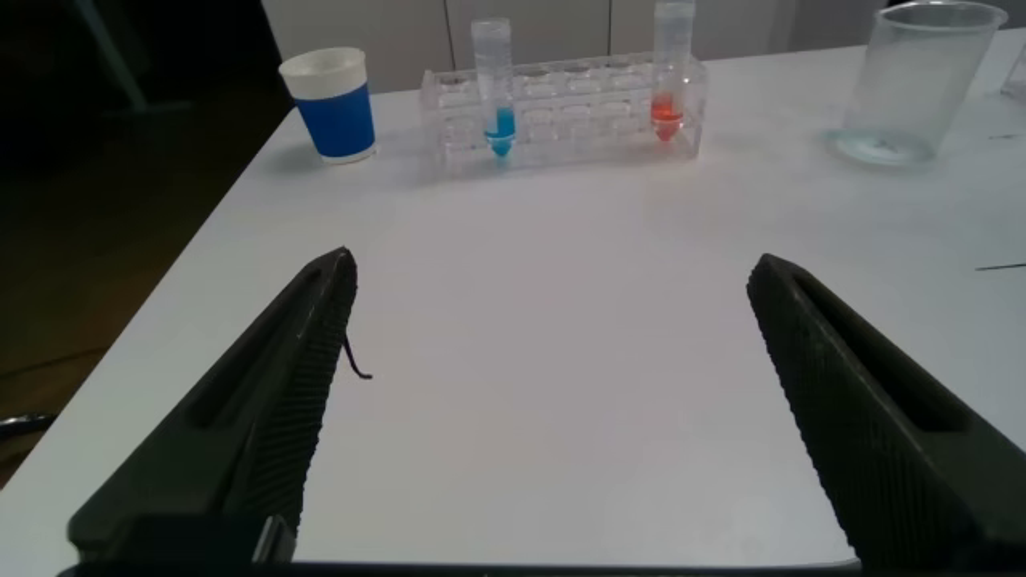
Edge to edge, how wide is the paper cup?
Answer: 62 mm
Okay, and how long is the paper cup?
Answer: 105 mm
